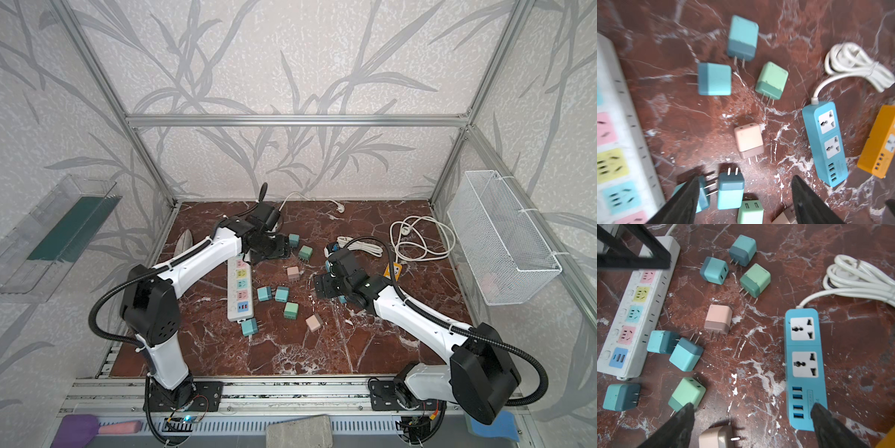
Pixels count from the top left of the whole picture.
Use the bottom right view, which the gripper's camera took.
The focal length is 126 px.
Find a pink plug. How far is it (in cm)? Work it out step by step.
Position in the image: (716, 437)
Edges: (699, 436), (733, 436)
Size in the image = 733 - 699 = 34 px
Physical size ~ 5.1 cm
Distance = focal length * physical size / size in the image = 126 * 5.1 / 34 = 18.9 cm
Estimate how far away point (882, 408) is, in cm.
17.9
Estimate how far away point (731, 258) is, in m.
0.275
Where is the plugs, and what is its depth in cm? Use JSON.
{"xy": [686, 354], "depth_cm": 22.1}
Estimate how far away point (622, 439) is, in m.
0.234
